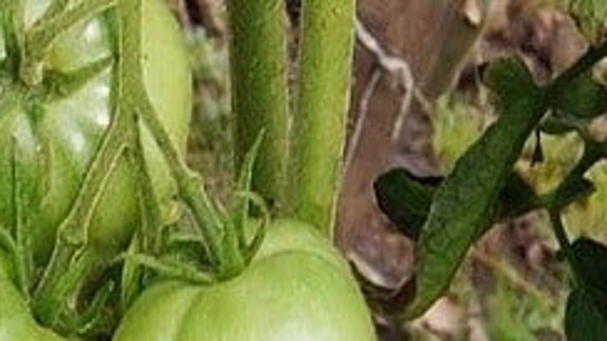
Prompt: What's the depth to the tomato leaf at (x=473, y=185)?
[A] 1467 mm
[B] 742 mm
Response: [B] 742 mm

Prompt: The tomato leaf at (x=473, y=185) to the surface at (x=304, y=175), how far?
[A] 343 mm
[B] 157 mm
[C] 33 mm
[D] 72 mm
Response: [D] 72 mm

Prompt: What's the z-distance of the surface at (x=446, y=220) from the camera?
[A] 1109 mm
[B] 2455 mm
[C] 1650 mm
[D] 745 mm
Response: [D] 745 mm

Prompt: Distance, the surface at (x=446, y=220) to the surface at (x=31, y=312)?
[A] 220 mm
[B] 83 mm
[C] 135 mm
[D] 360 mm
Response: [C] 135 mm

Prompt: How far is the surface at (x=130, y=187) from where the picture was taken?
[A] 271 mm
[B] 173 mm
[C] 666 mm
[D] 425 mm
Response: [C] 666 mm

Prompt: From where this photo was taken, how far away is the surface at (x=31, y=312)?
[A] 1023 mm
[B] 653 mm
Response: [B] 653 mm

